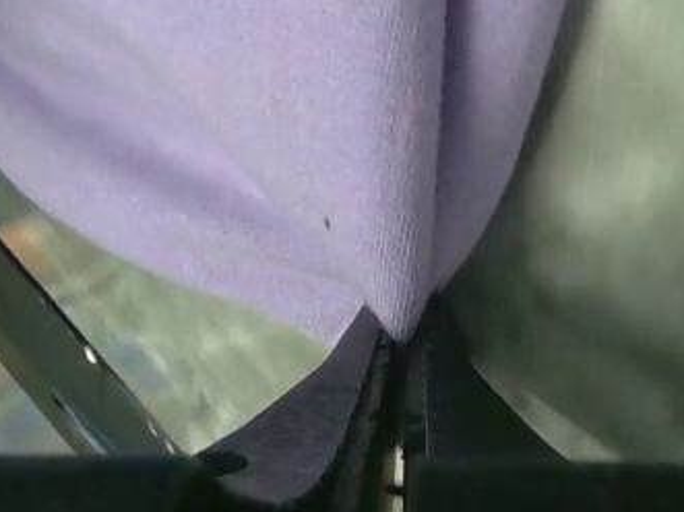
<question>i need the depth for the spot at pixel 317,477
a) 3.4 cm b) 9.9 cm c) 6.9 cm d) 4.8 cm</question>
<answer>c</answer>
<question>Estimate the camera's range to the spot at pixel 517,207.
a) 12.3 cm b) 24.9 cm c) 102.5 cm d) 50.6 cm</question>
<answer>a</answer>
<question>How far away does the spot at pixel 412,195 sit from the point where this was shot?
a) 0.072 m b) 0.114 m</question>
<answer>b</answer>
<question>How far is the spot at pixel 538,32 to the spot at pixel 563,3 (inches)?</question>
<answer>0.2 in</answer>
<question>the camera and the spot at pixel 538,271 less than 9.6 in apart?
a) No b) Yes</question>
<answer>b</answer>
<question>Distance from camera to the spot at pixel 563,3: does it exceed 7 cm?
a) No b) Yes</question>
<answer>b</answer>
